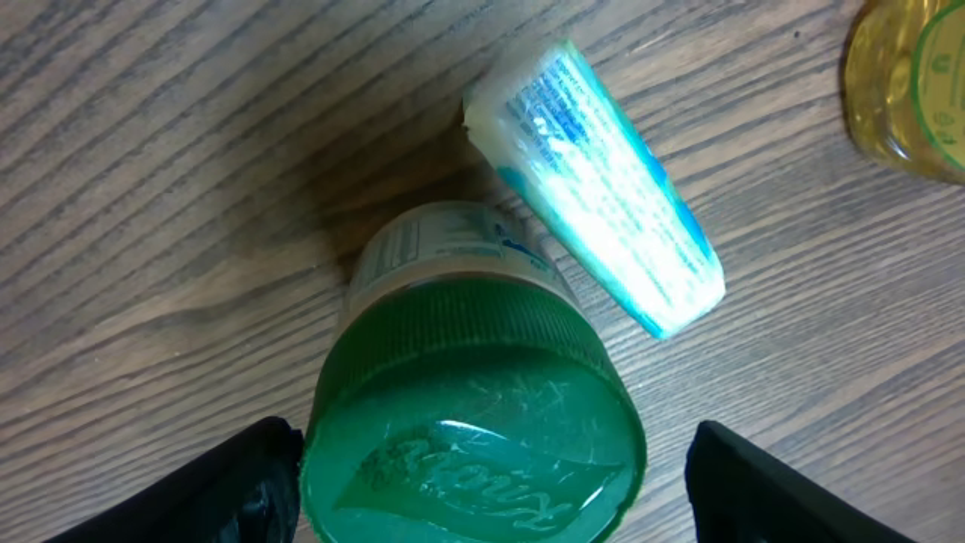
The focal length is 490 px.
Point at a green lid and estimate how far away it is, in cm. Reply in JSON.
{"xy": [477, 445], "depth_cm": 8.4}
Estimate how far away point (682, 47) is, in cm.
14.4
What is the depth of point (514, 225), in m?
0.15
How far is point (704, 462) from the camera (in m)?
0.08
